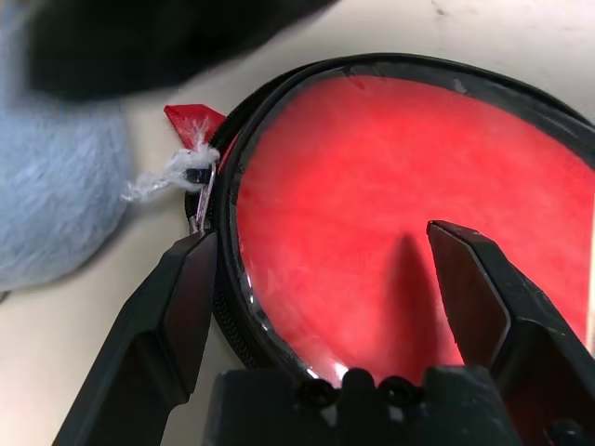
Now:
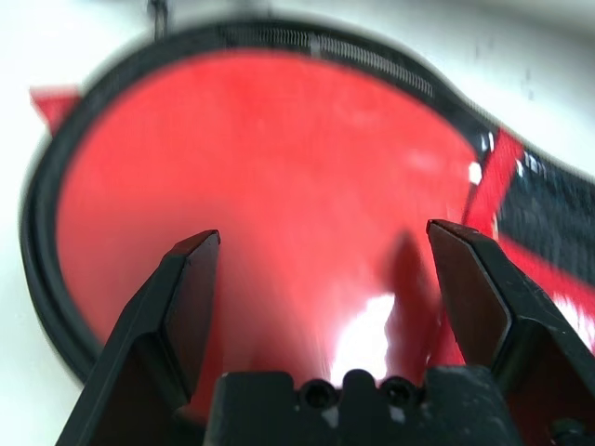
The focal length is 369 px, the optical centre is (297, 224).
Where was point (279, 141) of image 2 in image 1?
[435, 130]
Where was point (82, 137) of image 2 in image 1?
[282, 98]
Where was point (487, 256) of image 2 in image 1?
on the gripper
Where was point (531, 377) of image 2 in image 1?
on the gripper
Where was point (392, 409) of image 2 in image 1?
on the gripper
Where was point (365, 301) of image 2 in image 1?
hidden
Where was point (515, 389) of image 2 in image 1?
on the gripper
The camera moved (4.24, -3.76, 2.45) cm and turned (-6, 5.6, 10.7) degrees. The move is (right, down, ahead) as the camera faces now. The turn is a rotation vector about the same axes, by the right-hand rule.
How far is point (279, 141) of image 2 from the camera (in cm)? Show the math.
In image 1: (435, 130)
Lens distortion: small
With the camera's turn undone = (435, 130) rotated by (6, -5.6, -10.7) degrees = (376, 70)
Disparity in x = 376 - 279 = 97 px
Pixels from centre = 376 - 297 = 79 px
Depth = (focal length · move right - pixels from centre · move ahead) / disparity = (369 · 4.24 - 79 · 2.45) / 97 = (1564.56 - 193.55) / 97 = 1371.01 / 97 = 14.1 cm
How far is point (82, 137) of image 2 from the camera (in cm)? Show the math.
In image 1: (282, 98)
Lens distortion: small
With the camera's turn undone = (282, 98) rotated by (6, -5.6, -10.7) degrees = (216, 60)
Disparity in x = 216 - 82 = 134 px
Pixels from centre = 216 - 297 = -81 px
Depth = (focal length · move right - pixels from centre · move ahead) / disparity = (369 · 4.24 - (-81) · 2.45) / 134 = (1564.56 - (-198.45)) / 134 = 1763.01 / 134 = 13.2 cm
